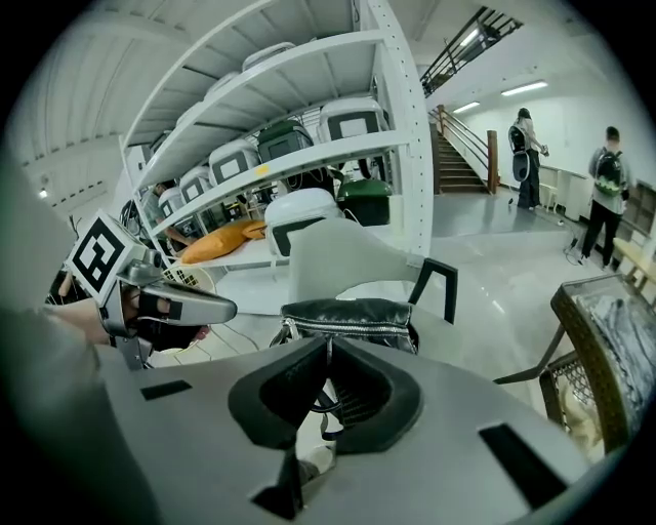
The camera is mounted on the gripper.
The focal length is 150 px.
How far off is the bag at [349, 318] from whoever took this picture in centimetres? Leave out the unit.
23
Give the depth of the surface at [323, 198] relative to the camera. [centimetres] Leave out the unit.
57
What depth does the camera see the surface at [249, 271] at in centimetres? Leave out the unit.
166
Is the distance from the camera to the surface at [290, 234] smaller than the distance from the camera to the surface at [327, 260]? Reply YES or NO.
NO
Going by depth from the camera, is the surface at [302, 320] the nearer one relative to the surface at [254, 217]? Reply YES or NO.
YES
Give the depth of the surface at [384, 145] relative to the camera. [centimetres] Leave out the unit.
44
